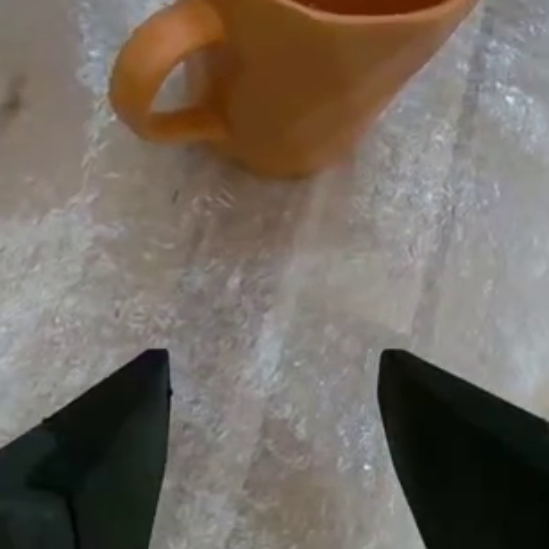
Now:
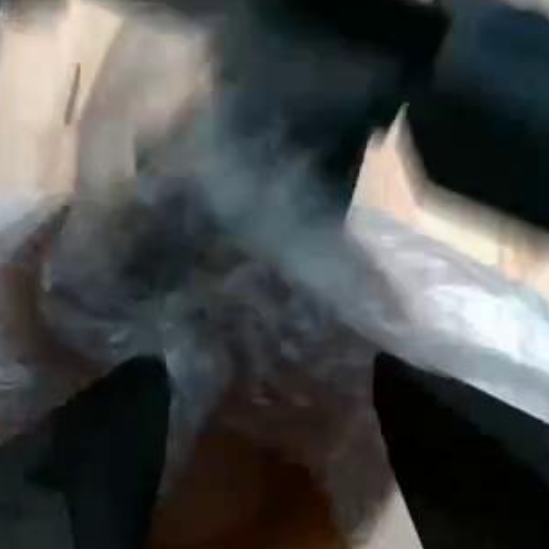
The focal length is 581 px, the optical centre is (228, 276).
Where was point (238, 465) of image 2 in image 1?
out of view
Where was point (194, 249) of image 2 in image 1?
out of view
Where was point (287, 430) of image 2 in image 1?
out of view
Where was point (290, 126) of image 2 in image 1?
out of view
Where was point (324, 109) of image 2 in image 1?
out of view
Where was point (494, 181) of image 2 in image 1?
moved
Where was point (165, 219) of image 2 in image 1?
out of view
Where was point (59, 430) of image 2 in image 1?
on the gripper
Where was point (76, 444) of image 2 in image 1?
on the gripper
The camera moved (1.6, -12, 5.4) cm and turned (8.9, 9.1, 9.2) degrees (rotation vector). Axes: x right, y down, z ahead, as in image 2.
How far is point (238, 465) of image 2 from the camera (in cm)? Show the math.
In image 1: out of view, so can't triangulate
Depth by eye ≈ 12.3 cm
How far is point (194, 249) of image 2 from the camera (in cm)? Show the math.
In image 1: out of view, so can't triangulate
Depth by eye ≈ 11.6 cm
